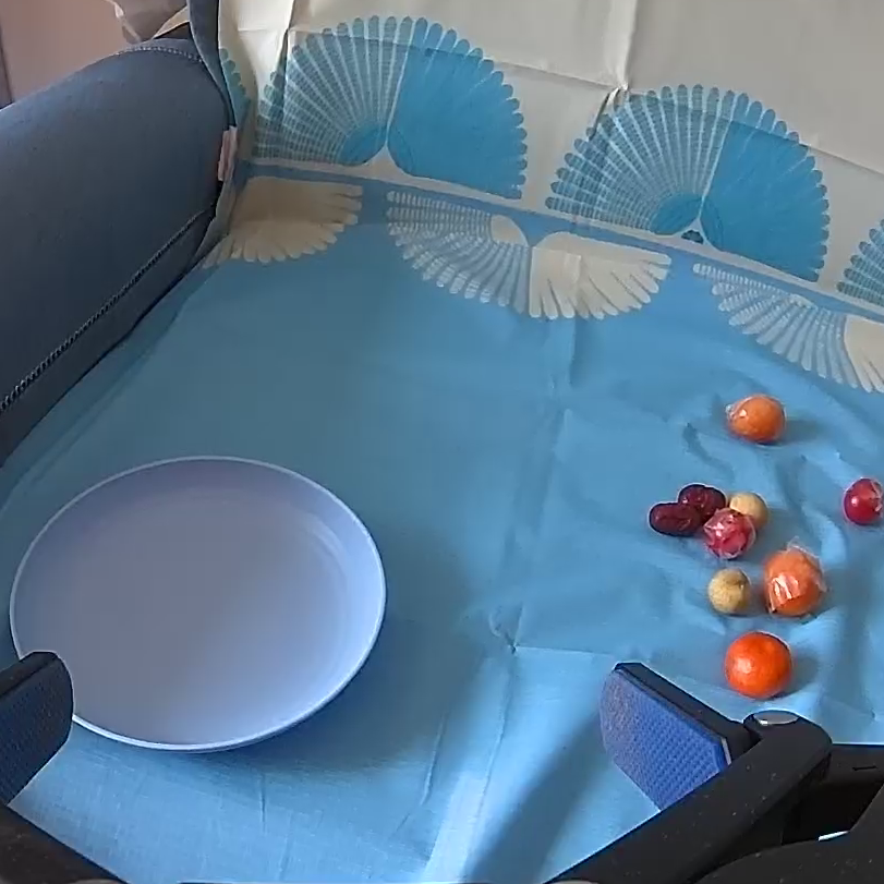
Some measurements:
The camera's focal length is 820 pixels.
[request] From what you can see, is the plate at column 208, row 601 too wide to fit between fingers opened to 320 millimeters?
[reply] no
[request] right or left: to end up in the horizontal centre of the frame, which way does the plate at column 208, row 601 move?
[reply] right
